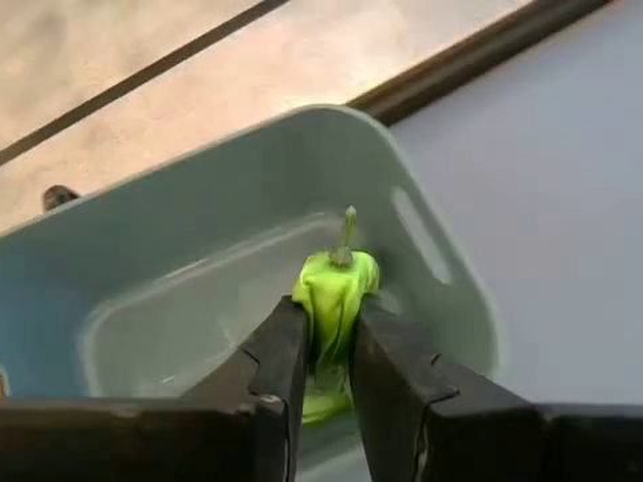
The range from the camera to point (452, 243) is 16.3 cm.
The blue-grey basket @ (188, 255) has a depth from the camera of 24.2 cm.
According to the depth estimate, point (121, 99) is 149.0 cm from the camera.
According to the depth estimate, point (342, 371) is 10.3 cm from the camera.
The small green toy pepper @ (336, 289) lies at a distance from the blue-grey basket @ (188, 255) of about 16.4 cm.
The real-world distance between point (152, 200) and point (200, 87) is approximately 139.0 cm.
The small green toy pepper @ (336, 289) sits 9.9 cm from the camera.
